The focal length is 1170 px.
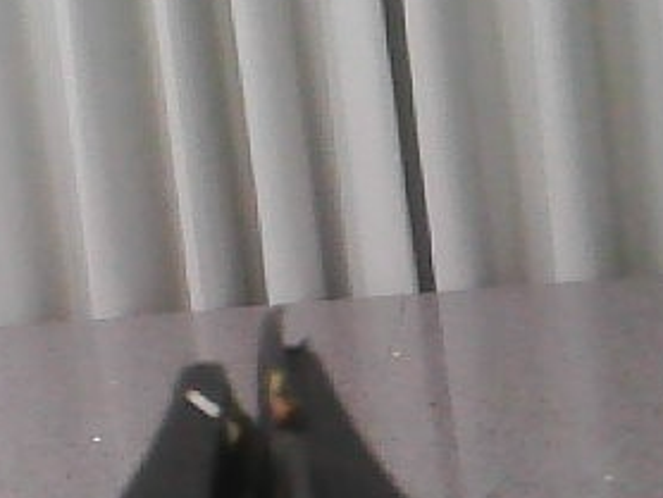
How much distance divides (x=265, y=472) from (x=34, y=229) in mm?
1148

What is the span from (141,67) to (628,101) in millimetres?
472

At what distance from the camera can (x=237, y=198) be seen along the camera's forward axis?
3.880 ft

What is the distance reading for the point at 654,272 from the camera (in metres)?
1.17

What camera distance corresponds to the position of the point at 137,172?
3.867 feet

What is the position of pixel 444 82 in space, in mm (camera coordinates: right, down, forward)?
(110, -162, 1143)

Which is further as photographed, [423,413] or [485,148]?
[485,148]

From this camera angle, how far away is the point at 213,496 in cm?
8.9

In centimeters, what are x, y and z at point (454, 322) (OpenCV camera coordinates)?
(10.8, 6.4, 106.8)

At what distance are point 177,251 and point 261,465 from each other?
3.629ft

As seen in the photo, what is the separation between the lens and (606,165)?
116.2 centimetres

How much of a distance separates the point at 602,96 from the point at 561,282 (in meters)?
0.18

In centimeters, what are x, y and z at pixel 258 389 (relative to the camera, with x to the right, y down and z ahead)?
(-0.6, 1.2, 10.5)

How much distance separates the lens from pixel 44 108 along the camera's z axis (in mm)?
1163

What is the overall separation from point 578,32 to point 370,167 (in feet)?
0.77

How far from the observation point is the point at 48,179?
1187 mm

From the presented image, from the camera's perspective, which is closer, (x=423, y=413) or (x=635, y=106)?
(x=423, y=413)

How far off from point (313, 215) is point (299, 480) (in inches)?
42.41

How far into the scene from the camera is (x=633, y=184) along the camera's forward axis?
1.17m

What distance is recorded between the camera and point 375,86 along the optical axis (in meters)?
1.14

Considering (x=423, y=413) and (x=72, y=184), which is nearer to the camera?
(x=423, y=413)
